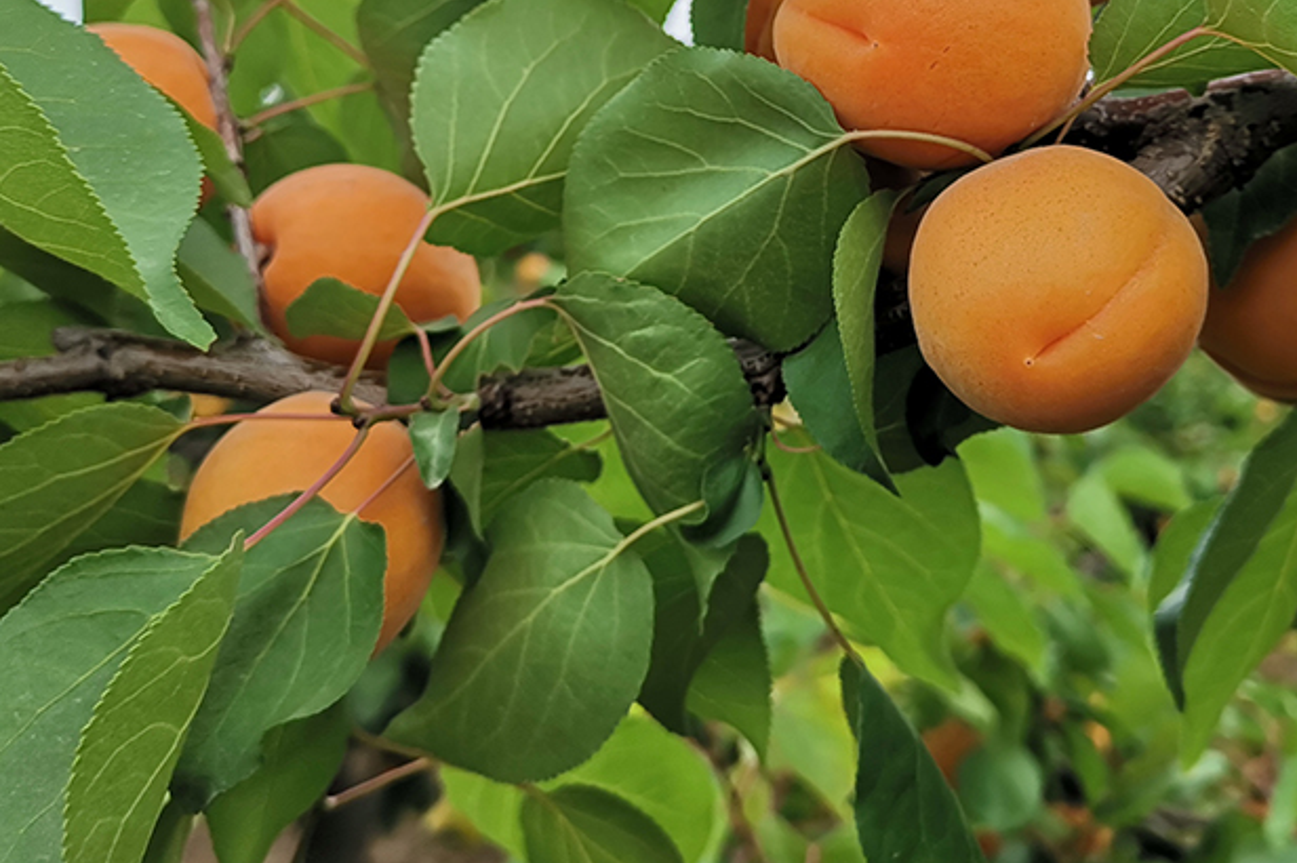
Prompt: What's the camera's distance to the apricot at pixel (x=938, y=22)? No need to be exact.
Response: Estimated at 0.34 metres.

